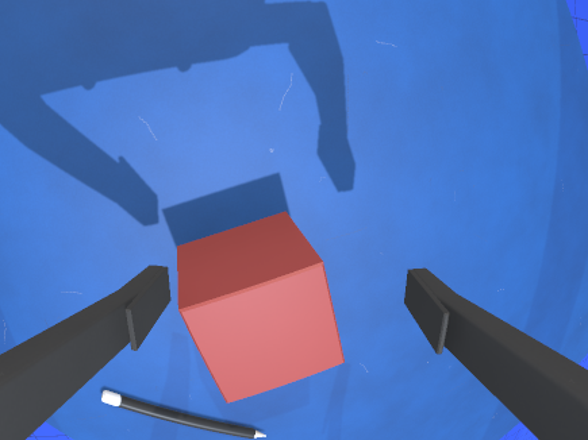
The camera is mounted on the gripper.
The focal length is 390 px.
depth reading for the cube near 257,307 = 12.2 cm
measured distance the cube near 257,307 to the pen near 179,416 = 11.7 cm
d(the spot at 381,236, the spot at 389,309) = 4.7 cm
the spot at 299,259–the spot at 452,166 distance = 10.4 cm
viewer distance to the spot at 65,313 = 15.5 cm
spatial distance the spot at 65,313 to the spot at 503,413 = 38.4 cm
